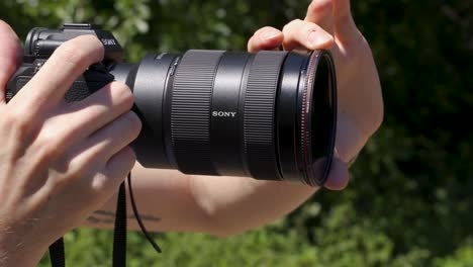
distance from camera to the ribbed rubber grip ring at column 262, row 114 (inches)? 32.1 in
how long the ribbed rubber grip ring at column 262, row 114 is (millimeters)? 84 mm
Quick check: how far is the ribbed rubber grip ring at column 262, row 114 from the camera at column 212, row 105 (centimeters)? 3.5 cm
